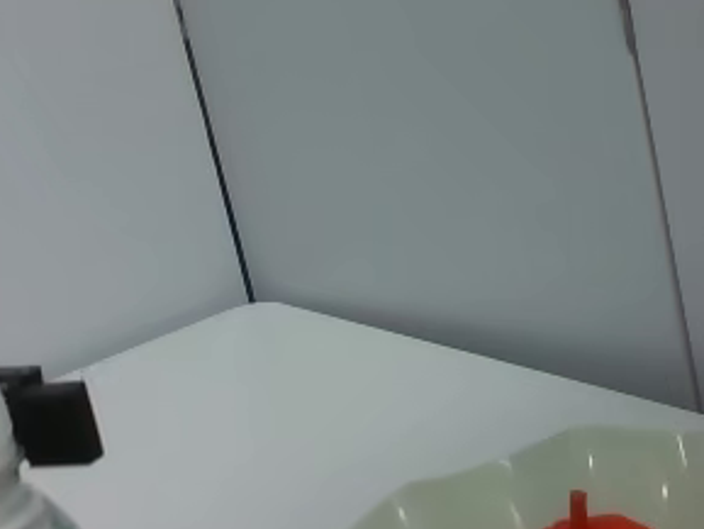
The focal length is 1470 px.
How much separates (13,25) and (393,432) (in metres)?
0.372

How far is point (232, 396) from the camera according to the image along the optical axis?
84.4 centimetres

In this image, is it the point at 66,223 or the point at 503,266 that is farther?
the point at 66,223

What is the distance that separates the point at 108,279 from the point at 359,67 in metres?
0.243

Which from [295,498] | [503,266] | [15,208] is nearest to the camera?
[295,498]

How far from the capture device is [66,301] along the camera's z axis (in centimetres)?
96.0

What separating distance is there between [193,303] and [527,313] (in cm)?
29.5

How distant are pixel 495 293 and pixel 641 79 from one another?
18.6cm

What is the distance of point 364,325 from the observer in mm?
937

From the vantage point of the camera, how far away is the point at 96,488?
0.756 meters

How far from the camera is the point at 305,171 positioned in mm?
930

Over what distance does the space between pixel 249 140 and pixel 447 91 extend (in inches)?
8.64

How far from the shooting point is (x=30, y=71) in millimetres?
928

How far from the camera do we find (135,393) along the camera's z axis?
0.886m

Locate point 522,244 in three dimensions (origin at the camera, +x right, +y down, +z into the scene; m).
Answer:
(0.091, -0.010, 0.783)

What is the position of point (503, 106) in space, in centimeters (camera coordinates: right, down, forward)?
(7.8, -8.2, 75.6)

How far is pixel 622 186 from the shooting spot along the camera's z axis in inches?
27.77

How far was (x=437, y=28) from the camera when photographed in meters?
0.775

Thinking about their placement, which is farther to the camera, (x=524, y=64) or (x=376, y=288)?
(x=376, y=288)

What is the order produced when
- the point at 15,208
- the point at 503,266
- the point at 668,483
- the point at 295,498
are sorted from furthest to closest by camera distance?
the point at 15,208, the point at 503,266, the point at 295,498, the point at 668,483

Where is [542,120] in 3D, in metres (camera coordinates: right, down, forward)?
(0.096, -0.072, 0.735)

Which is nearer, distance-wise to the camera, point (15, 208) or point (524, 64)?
point (524, 64)
